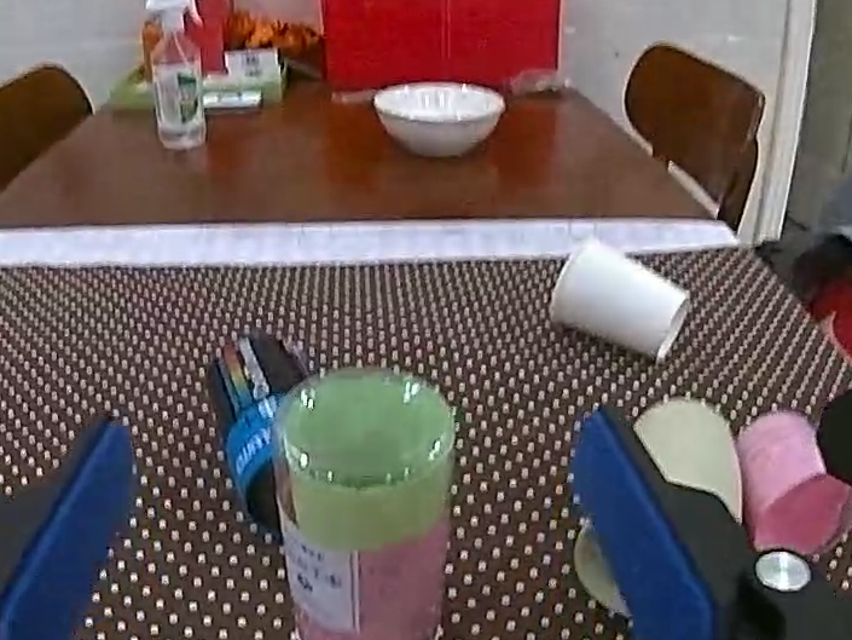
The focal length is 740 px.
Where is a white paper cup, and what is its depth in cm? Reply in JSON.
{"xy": [608, 295], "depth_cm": 50.2}
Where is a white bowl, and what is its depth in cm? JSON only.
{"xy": [434, 121], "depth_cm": 88.9}
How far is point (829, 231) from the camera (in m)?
0.70
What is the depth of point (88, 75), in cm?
146.1
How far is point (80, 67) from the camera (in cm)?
145.4
